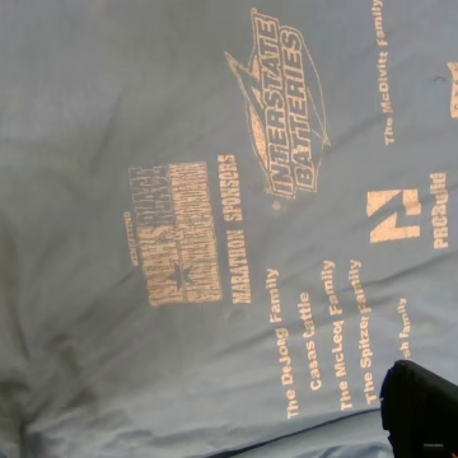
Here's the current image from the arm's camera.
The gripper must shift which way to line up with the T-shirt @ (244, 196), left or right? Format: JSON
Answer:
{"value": "right"}
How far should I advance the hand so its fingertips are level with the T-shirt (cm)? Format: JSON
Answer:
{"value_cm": 16.7}
